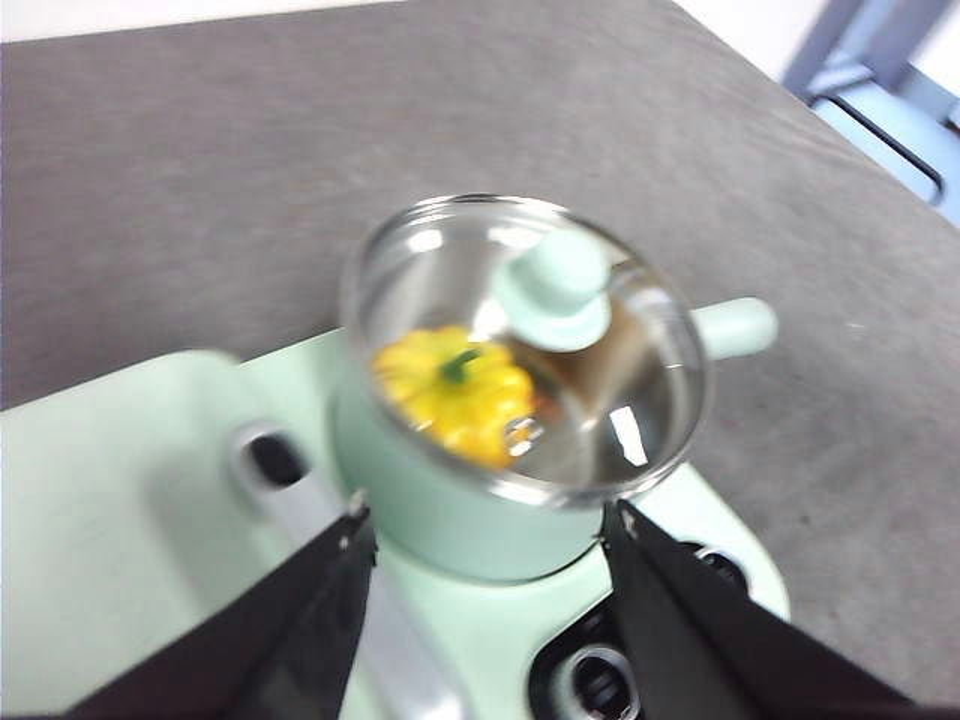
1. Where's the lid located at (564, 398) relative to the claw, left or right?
I'm going with right.
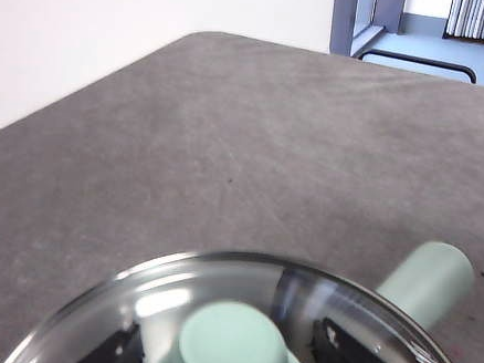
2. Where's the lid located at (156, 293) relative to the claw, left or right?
I'm going with left.
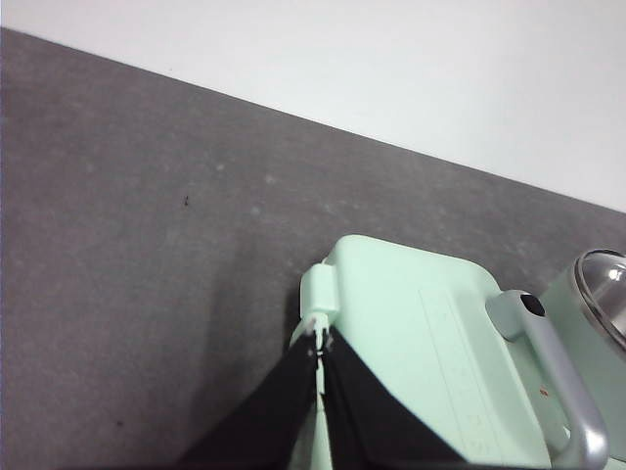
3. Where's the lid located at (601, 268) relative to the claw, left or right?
I'm going with right.
